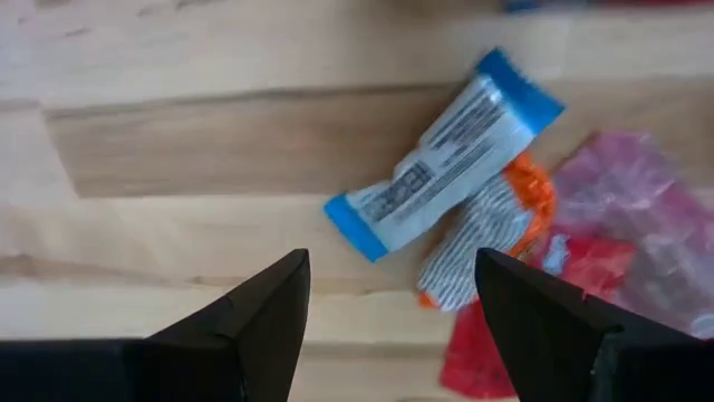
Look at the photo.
fingertips short of the blue-and-white candy bar at 444,153 after moving the gripper 0.05 m forward? Answer in JSON. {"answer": false}
Is the blue-and-white candy bar at 444,153 offset from the gripper's forward axis by at most 0.021 m? Answer in JSON. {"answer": false}
Hey, in this wrist-cam shot, is the orange-and-white candy at 486,229 down or up from the blue-and-white candy bar at 444,153? Answer in JSON. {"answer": "down"}
Please say which way the orange-and-white candy at 486,229 must be moved horizontally for it to be centred in this photo. Answer in JSON. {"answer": "left"}
Would the gripper's fingertips pass the orange-and-white candy at 486,229 on a forward move of 0.04 m? Answer in JSON. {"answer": true}
